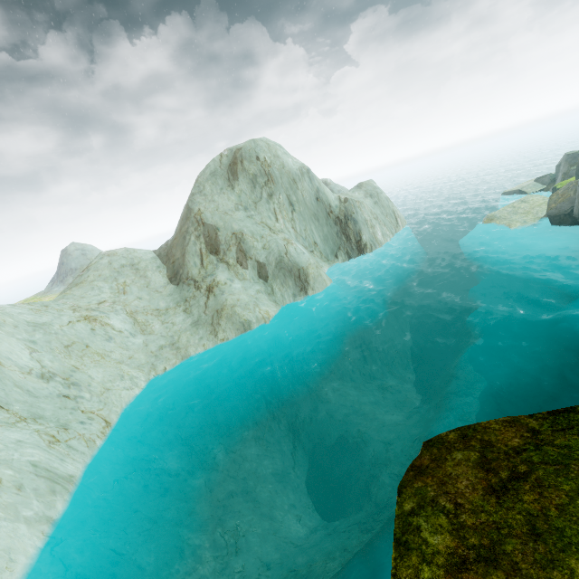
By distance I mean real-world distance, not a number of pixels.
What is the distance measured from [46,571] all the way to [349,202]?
98.8 ft

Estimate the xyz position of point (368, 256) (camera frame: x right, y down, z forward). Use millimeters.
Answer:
(8011, -3342, 29297)

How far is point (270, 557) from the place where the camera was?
40.5 ft

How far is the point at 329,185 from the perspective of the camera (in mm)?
44125

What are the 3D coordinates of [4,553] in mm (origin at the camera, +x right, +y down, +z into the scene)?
(-8484, 7864, 8633)

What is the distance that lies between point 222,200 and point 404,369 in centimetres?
2167

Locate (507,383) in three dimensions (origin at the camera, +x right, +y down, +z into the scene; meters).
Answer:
(10.97, 4.70, 14.54)

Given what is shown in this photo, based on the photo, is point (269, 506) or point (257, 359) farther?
point (257, 359)

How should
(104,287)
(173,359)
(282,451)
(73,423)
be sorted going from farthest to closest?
(104,287) > (173,359) > (282,451) > (73,423)

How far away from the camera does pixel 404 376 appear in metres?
23.8

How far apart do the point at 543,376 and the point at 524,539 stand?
16065mm

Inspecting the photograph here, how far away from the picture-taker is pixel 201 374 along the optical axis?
60.7 ft

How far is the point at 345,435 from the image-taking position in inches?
658

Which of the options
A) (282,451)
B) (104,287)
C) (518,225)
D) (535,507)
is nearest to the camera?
(535,507)

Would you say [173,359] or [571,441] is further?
[173,359]

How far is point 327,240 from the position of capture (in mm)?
29016

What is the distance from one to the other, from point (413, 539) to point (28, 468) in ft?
44.8

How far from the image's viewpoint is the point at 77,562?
9.60m

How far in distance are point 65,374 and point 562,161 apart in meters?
46.5

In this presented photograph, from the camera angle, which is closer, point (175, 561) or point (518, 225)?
point (175, 561)

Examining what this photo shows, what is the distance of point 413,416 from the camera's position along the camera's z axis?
16609mm

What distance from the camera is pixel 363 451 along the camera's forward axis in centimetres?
1545

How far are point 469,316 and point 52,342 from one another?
86.4 ft
